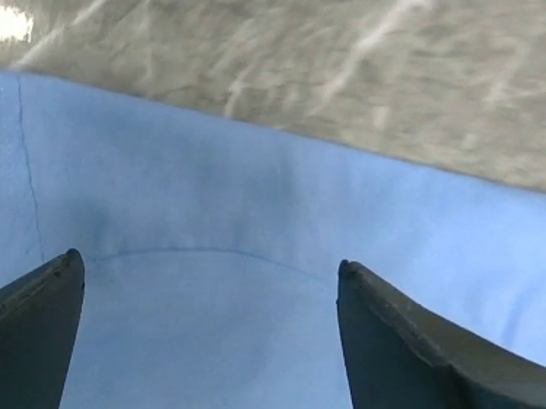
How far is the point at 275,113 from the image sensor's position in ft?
0.79

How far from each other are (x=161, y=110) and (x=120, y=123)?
1.7 centimetres

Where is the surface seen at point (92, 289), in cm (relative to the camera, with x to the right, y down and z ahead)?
(-6.9, 3.3, 21.3)

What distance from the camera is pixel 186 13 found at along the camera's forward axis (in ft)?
0.71

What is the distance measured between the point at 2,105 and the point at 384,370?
0.498ft

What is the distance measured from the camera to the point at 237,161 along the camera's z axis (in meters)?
0.23

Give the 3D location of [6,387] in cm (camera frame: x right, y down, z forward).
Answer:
(-4.8, 3.3, 9.9)

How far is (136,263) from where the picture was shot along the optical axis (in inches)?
8.69

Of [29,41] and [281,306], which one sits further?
[281,306]

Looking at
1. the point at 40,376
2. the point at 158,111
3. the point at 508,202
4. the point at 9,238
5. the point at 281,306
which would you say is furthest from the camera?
the point at 508,202

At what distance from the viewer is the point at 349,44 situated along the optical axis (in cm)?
24.7

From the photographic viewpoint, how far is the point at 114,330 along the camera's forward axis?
0.720 feet

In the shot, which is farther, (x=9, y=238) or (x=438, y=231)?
(x=438, y=231)

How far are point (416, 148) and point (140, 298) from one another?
5.70 inches

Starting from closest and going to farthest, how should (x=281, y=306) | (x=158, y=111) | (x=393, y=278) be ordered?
(x=158, y=111)
(x=281, y=306)
(x=393, y=278)

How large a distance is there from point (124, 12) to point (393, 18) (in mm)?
117

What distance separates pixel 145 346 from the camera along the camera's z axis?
0.23m

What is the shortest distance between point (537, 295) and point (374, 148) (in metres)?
0.12

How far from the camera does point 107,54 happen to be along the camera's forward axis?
207mm

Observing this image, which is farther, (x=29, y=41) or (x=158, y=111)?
(x=158, y=111)

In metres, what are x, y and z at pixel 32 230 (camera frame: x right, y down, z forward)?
(-0.085, 0.009, 0.197)

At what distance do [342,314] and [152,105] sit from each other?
112 mm

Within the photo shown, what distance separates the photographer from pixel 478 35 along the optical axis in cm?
27.5
